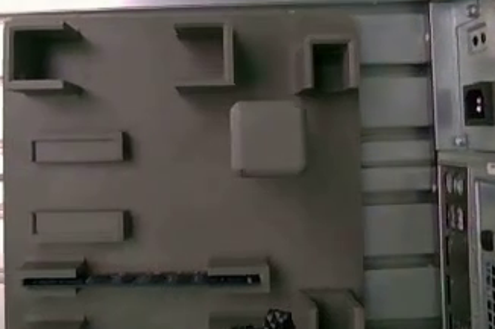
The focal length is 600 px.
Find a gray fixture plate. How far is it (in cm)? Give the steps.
Location: (122, 182)
Opposite edges: (5, 185), (359, 182)
Span in the image = √((359 − 5)² + (185 − 182)²) = 354 px
Physical span ≈ 21.5 cm
Distance = focal length × physical span / span in the image = 600 × 21.5 / 354 = 36.4 cm
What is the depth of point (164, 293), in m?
0.361
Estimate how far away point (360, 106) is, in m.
0.374
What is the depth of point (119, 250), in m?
0.362
